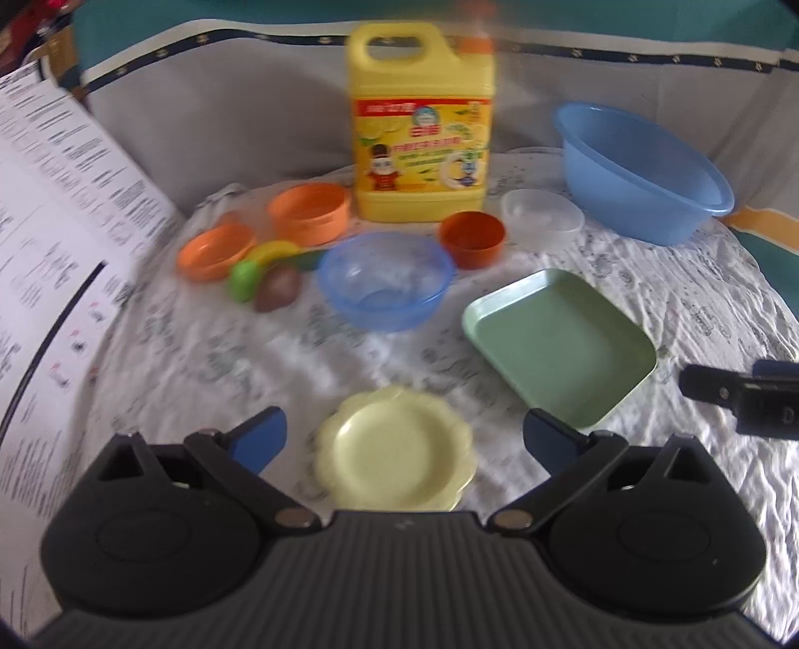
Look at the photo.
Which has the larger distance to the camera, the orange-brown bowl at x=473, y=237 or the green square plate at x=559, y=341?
orange-brown bowl
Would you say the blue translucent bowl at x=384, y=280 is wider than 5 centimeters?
Yep.
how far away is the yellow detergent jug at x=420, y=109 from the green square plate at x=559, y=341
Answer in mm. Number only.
255
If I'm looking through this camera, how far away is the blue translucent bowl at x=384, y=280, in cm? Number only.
34.5
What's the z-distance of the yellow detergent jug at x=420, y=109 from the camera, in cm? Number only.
32.4
